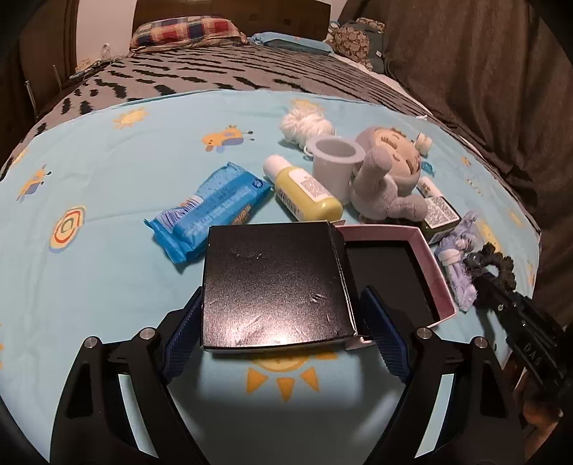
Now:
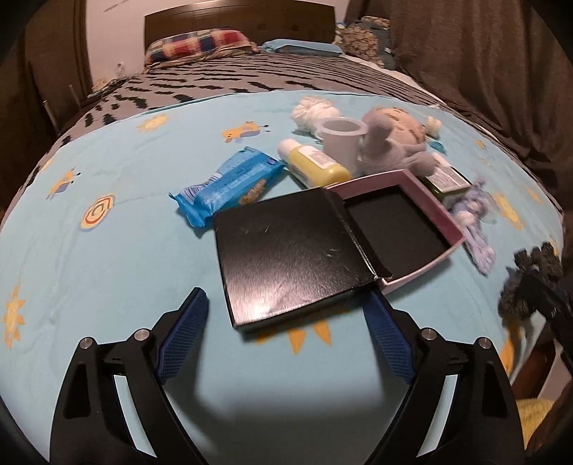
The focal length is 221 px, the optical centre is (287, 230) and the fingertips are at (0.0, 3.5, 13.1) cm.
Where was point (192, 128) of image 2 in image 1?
[171, 129]
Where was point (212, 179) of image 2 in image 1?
[192, 204]
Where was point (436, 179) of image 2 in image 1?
[427, 214]
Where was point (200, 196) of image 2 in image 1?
[180, 226]
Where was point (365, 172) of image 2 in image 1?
[358, 208]
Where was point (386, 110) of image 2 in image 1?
[384, 133]
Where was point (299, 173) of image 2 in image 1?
[288, 201]
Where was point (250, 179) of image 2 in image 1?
[235, 206]
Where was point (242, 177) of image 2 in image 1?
[226, 203]
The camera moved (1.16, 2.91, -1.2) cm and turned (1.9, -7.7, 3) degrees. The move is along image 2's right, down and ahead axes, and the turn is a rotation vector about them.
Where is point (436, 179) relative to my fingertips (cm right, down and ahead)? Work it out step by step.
Same point in image 1: (427, 214)
Lens distortion: too large to triangulate
Depth by eye ≈ 16.1 cm
Right of the camera ≈ 13.3 cm
Down from the camera ≈ -4.5 cm
From the fingertips = (right, down, depth) - fingertips = (13.3, -4.5, 16.1) - (0.0, 3.5, 13.1) = (13.3, -8.0, 3.0) cm
Between the fingers? no
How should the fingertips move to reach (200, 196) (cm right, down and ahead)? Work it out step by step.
Same point in image 1: (180, 226)
Lens distortion: small
With the camera's turn undone = (180, 226) rotated by (-1.9, 7.7, -3) degrees = (215, 238)
Shift in y = 238 - 196 = 42 px
Pixels from centre = 238 - 230 = 8 px
Depth = (focal length * move down - pixels from centre * move ahead) / shift = (221 * 2.91 - 8 * (-1.2)) / 42 = (643.11 - (-9.6)) / 42 = 652.71 / 42 = 15.5 cm
Right of the camera ≈ -6.5 cm
Down from the camera ≈ -2.5 cm
From the fingertips = (right, down, depth) - fingertips = (-6.5, -2.5, 15.5) - (0.0, 3.5, 13.1) = (-6.5, -6.0, 2.4) cm
Between the fingers? no
